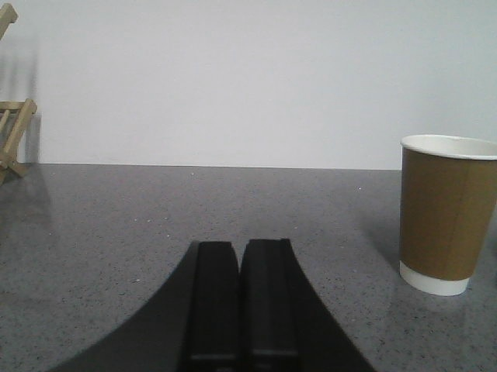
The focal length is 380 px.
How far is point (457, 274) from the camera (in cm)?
33.4
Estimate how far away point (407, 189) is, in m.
0.348
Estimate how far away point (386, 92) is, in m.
0.695
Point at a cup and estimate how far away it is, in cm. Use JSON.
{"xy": [449, 172], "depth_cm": 30.5}
